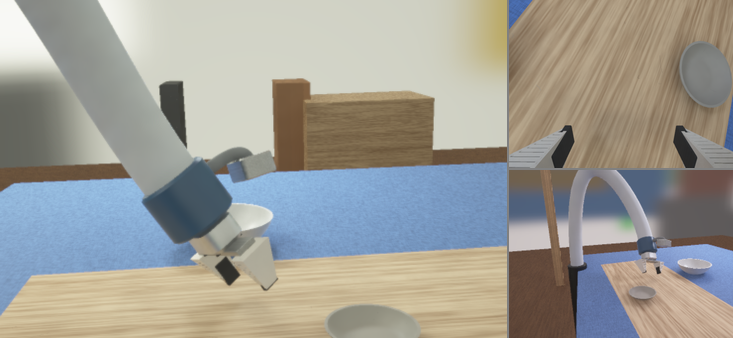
Which is nearer to the camera, would you say: the surface at (590, 40) or the surface at (647, 38)?
Answer: surface at (590, 40)
Compute the depth of the surface at (728, 124) in camera coordinates. (in cm) Number only.
Answer: 17.5
Compute the norm of the vector from the surface at (667, 51) to the bowl at (705, 74). (in cm) Number only.
Answer: 6.5
does the camera sit more than 10 cm from the bowl at (705, 74)
(Y/N)
Answer: Y
